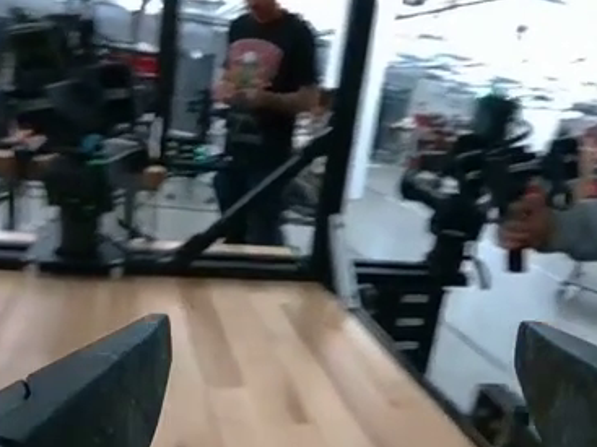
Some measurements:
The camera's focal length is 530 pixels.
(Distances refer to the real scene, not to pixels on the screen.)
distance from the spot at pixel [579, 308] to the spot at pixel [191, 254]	3.69 meters
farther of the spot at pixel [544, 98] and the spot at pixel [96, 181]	the spot at pixel [544, 98]
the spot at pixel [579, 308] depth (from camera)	3.72 meters
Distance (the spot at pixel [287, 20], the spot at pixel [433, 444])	1.76 meters
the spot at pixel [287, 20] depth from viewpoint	1.94 meters
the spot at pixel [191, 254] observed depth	0.79 meters
